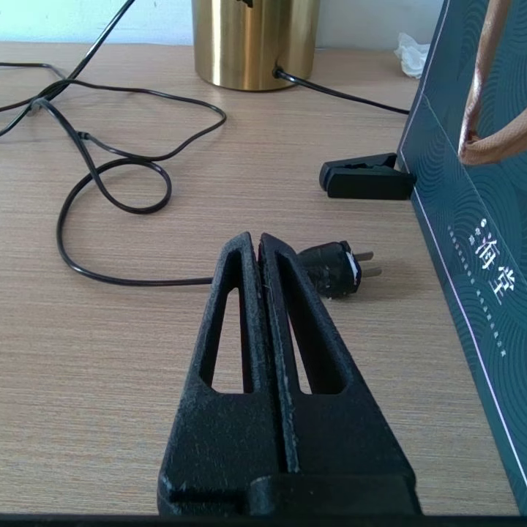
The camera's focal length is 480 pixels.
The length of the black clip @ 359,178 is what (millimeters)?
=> approximately 66 millimetres
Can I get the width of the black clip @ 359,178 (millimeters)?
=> approximately 30 millimetres
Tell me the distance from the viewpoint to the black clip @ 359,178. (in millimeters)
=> approximately 336 millimetres
